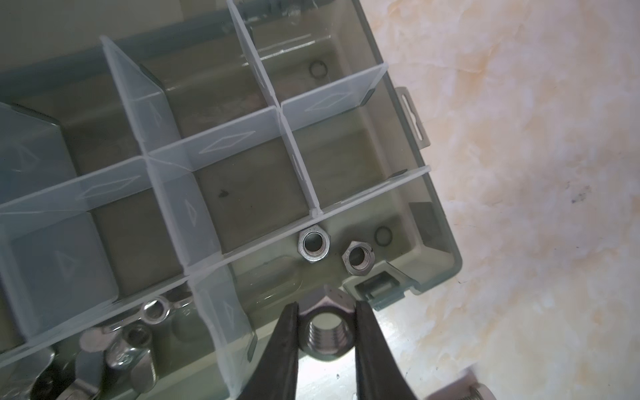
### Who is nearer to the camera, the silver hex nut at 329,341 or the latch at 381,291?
the silver hex nut

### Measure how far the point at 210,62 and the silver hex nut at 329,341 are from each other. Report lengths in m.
0.186 m

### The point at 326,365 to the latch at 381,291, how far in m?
0.081 m

